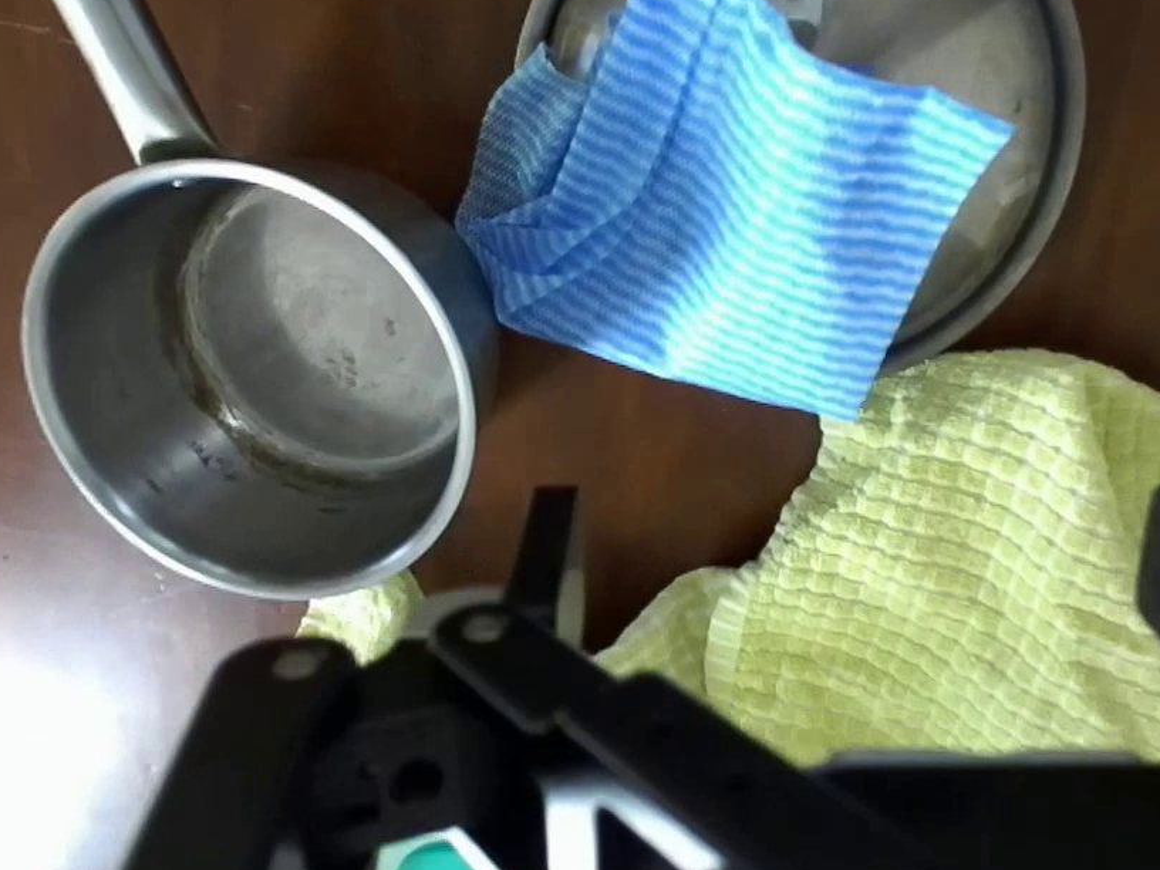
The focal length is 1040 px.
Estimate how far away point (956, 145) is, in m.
0.311
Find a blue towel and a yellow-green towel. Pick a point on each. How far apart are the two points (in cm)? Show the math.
Blue towel: at (715, 191), depth ≈ 33.9 cm
Yellow-green towel: at (924, 624), depth ≈ 38.1 cm
Gap across the image ≈ 16.9 cm
Depth gap = 38.1 − 33.9 = 4.2 cm
Straight-line distance = √(gap across the image² + depth gap²) = √(16.9² + 4.2²) = 17.4 cm
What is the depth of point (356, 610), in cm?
43.8
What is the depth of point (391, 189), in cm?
37.4
